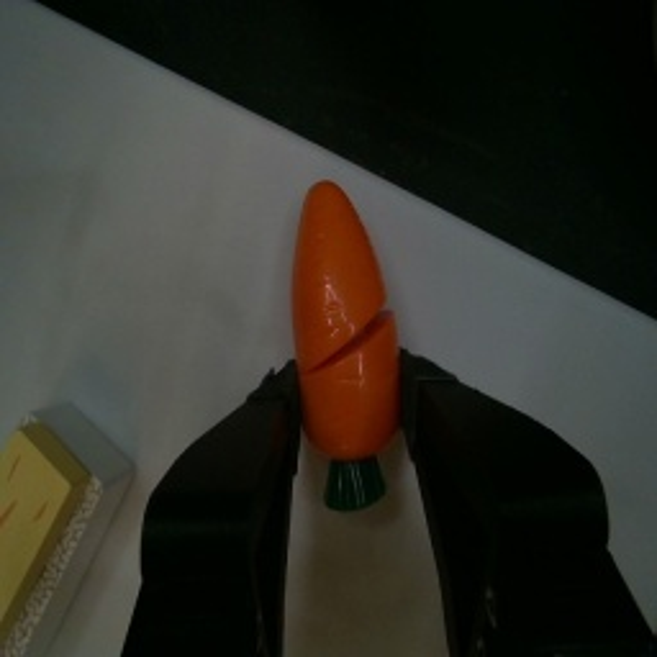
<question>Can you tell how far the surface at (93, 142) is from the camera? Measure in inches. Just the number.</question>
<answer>7.1</answer>
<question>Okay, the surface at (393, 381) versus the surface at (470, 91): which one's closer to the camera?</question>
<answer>surface at (393, 381)</answer>
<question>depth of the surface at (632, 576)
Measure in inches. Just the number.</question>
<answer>5.9</answer>
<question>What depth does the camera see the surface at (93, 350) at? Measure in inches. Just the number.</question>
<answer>7.0</answer>
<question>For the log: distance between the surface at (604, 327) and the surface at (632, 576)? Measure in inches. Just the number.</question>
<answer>2.8</answer>
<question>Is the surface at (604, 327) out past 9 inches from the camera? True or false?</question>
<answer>False.</answer>
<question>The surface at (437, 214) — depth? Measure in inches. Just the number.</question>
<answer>6.4</answer>
